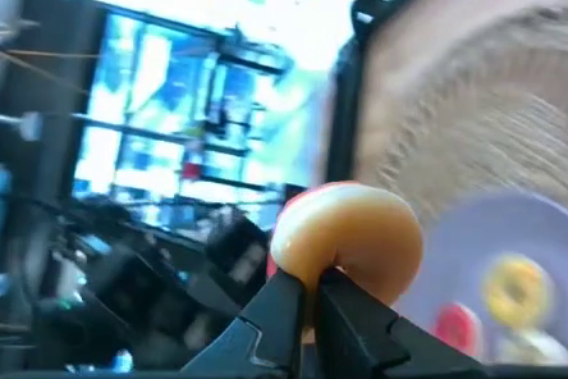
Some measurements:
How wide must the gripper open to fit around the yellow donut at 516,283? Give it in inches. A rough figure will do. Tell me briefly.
Looks like 2 inches.
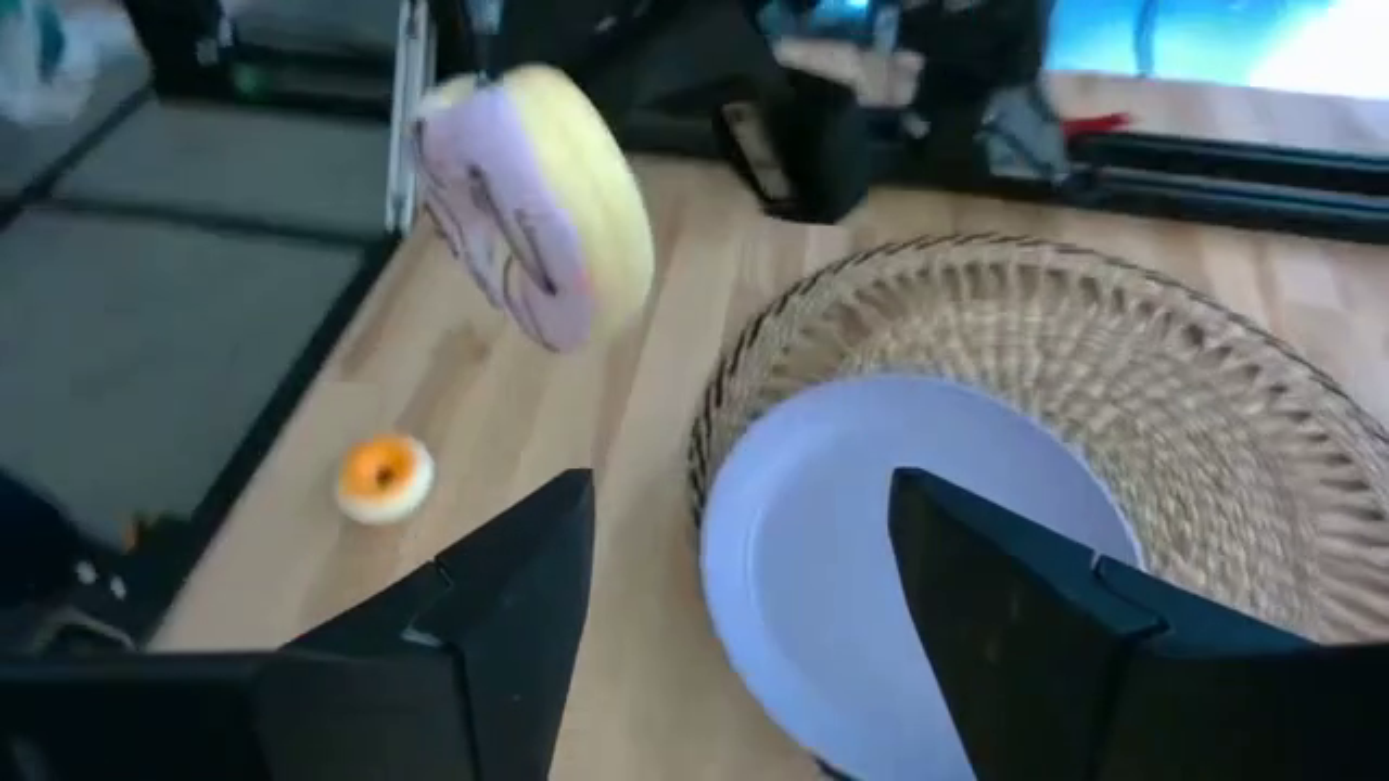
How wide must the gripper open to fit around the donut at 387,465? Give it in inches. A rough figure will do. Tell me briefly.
Looks like 2 inches.
